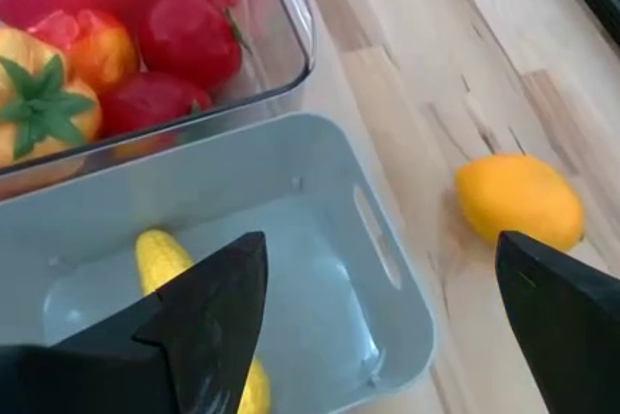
I need to center on the orange fruit located at (515, 195). Shift left or right?
Answer: Right.
Along the approach vector, what's the offset from the TCP to the orange fruit located at (515, 195)?
Answer: 14 cm.
